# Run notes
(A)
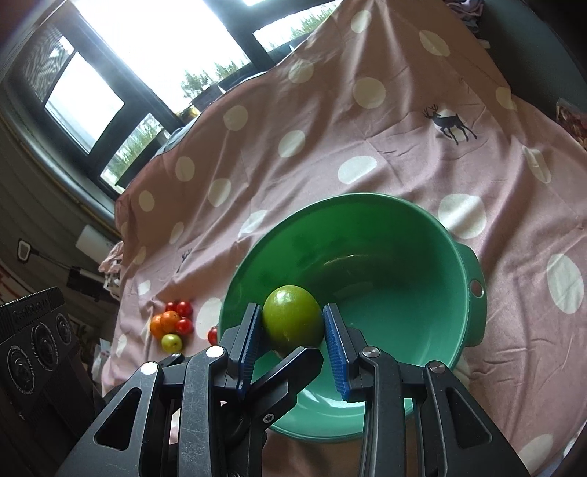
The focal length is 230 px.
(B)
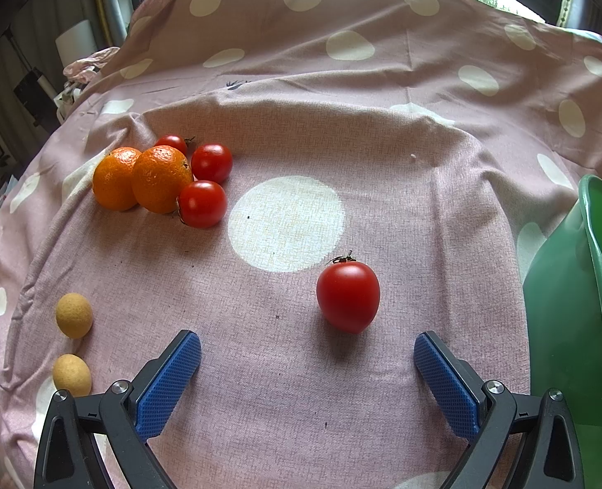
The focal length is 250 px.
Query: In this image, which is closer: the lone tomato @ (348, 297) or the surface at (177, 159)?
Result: the lone tomato @ (348, 297)
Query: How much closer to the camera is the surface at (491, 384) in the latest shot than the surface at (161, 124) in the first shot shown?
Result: 85.4 centimeters
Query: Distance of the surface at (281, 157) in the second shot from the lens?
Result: around 16.9 centimeters
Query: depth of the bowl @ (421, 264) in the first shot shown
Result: around 17.7 centimeters
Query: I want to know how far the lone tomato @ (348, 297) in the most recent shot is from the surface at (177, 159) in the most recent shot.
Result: around 11.9 centimeters
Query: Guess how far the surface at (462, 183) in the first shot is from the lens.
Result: around 22.1 centimeters
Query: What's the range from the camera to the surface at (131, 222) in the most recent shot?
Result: around 14.8 centimeters
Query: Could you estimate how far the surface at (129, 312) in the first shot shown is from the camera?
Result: around 49.3 centimeters
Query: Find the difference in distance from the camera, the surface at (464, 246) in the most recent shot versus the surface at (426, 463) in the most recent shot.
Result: around 4.2 centimeters
